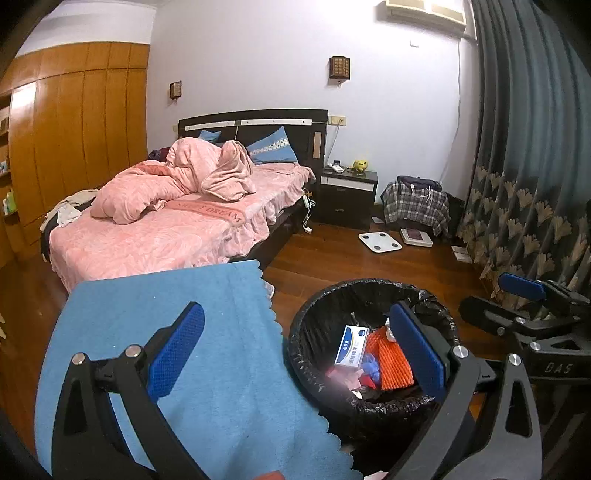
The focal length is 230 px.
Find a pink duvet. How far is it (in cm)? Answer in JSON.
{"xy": [179, 239], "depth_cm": 81.0}
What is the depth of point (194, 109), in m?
2.318
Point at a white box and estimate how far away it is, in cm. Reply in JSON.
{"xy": [351, 349], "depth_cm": 45.2}
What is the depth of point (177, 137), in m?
2.497
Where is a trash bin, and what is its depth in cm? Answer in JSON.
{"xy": [362, 302], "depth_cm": 52.5}
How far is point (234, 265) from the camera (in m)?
0.592
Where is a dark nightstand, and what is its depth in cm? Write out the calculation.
Pixel: (347, 194)
Edge pixels: (319, 192), (374, 201)
Size in the image = √((374 - 319)² + (201 - 192)²) = 56 px
True size ≈ 47.6 cm
Depth = focal length · true size / size in the image = 230 · 47.6 / 56 = 195.5 cm
